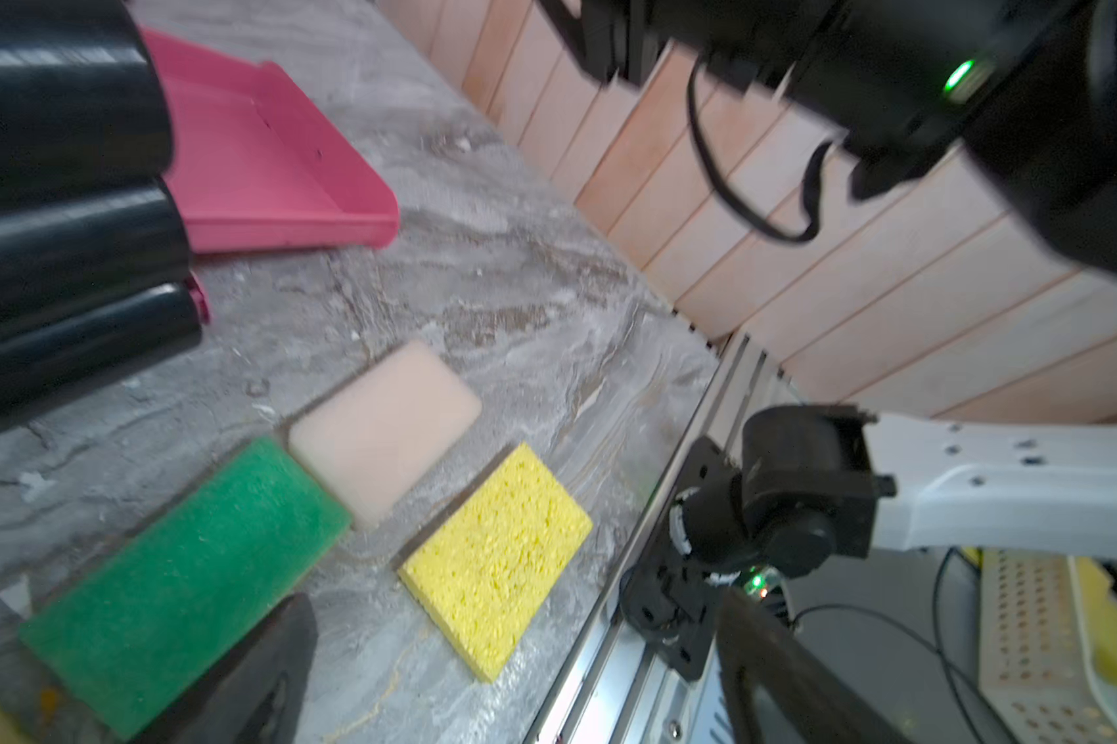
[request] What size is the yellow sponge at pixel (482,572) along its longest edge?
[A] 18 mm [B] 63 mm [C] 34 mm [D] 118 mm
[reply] D
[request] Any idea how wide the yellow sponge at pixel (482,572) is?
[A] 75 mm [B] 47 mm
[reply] A
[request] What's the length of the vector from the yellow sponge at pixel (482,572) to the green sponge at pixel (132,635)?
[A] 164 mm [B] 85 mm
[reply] A
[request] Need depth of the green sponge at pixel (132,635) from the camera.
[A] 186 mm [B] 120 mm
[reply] A
